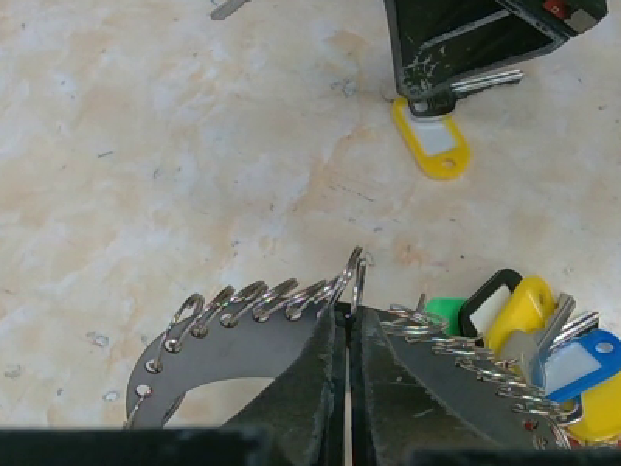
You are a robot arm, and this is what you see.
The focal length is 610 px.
Work out how far pixel (433, 241) is from the camera's viewpoint. Report lengths in inches.
9.5 in
From the camera's point of view, is pixel (48, 129) more than 8.6 in away?
yes
Now find how far pixel (320, 160) is from pixel (468, 59). Report lengths in inches.
3.0 in
pixel (579, 196) further than 6 in from cam
yes
Give the depth of pixel (320, 160) relative to the camera. Report lengths in inches.
10.5 in
Which would the camera see as farther away: pixel (320, 128) or pixel (468, 59)?
pixel (320, 128)
I want to know how far pixel (109, 379) is from the camera. Report lengths in inches.
9.6 in
